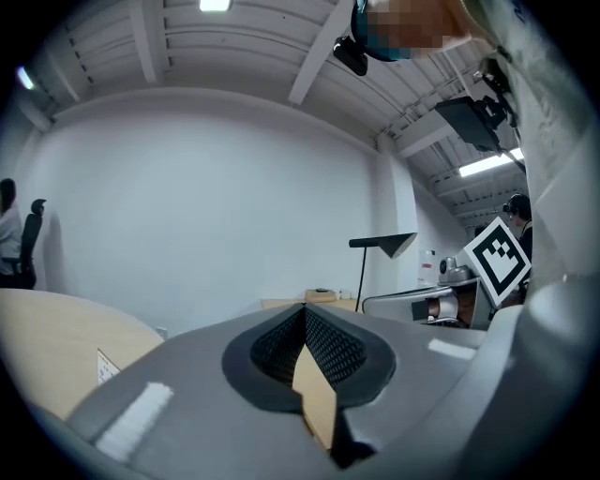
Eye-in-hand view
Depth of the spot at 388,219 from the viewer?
From the viewpoint of this photo, the spot at 388,219 is 148.9 centimetres away.
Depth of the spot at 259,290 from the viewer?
From the viewpoint of this photo, the spot at 259,290 is 101.7 centimetres away.
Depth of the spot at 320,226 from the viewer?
From the viewpoint of this photo, the spot at 320,226 is 126.0 centimetres away.
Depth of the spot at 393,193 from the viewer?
From the viewpoint of this photo, the spot at 393,193 is 146.7 centimetres away.
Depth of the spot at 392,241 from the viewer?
From the viewpoint of this photo, the spot at 392,241 is 52.4 centimetres away.
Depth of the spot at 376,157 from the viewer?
From the viewpoint of this photo, the spot at 376,157 is 169.4 centimetres away.
